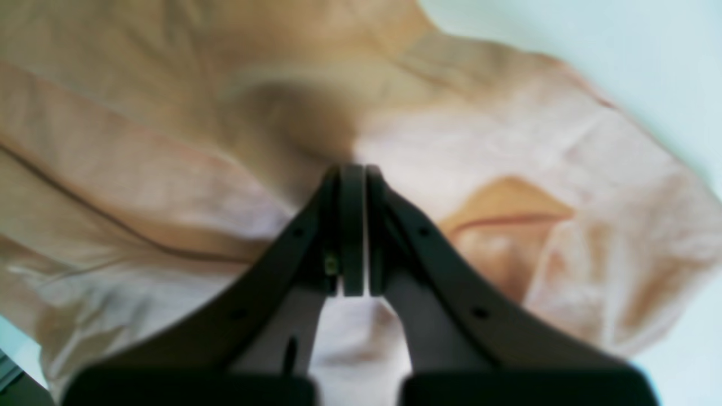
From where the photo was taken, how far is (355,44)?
13.5 centimetres

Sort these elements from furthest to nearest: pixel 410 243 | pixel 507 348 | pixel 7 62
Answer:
pixel 7 62
pixel 410 243
pixel 507 348

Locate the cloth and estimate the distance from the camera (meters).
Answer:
(141,170), 0.140 meters

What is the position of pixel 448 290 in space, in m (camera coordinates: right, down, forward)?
(0.018, 0.018, 0.065)

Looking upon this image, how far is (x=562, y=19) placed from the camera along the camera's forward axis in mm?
131

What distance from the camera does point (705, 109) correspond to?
14.0cm

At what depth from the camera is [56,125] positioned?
0.134 m

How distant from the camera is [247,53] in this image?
133 millimetres

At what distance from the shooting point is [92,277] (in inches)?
5.06

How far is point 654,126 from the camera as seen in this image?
0.463ft

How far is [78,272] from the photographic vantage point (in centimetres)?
12.9

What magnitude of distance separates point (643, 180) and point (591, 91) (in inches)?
2.01

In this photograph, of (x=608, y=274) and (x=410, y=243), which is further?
(x=608, y=274)

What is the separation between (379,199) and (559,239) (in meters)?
0.107

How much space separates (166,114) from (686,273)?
10.18 inches

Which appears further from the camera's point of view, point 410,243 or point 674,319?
point 674,319

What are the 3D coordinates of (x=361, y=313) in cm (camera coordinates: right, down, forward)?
(0.0, 5.5, 15.4)

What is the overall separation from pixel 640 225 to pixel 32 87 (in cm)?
28.5
